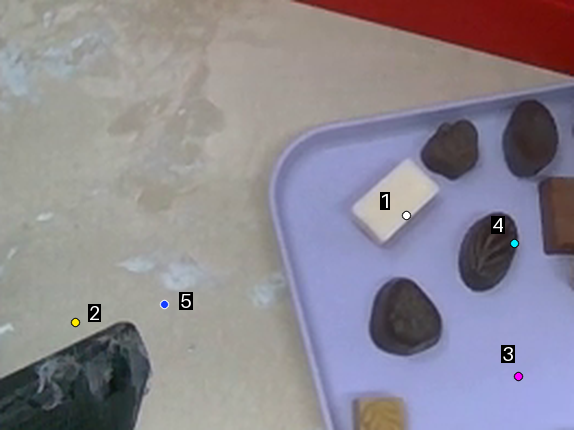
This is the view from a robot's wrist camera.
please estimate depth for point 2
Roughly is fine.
40 centimeters.
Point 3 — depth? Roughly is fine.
40 centimeters.
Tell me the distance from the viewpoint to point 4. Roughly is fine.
41 centimeters.
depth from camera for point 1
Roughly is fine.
41 centimeters.
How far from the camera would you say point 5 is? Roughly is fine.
41 centimeters.
